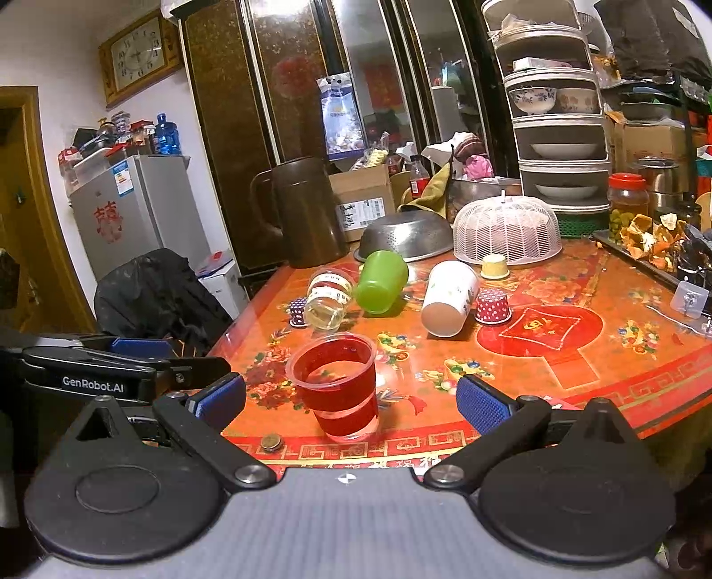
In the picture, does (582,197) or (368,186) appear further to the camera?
(368,186)

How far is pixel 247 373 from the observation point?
40.6cm

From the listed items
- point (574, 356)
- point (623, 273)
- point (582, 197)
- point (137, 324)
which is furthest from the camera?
point (137, 324)

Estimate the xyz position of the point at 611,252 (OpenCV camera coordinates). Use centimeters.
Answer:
(49.0, -8.3, 47.5)

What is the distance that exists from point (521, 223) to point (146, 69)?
2.29m

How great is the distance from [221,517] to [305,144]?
136.4 centimetres

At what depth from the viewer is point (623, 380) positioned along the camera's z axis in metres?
0.23

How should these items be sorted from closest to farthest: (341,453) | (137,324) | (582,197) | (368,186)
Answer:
(341,453) < (582,197) < (368,186) < (137,324)

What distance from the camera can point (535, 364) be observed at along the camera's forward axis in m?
0.29

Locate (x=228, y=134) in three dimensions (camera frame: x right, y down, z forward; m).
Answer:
(-0.519, -0.689, 1.221)

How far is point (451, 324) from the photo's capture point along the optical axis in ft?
1.19

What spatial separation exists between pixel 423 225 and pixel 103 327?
111.9cm

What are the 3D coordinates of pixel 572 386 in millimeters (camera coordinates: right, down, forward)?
(209, 84, 251)

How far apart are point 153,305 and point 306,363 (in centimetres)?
107.1

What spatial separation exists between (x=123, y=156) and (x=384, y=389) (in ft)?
5.13

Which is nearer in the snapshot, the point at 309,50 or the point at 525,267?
the point at 525,267

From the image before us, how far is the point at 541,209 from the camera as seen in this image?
1.668 feet

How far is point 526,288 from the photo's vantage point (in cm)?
44.4

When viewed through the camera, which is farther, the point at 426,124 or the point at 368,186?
the point at 426,124

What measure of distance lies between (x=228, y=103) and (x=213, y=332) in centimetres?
95.0

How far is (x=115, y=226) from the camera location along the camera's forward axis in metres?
1.28

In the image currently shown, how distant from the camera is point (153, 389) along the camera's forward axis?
13.0 centimetres

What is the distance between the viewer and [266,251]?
143.6 centimetres
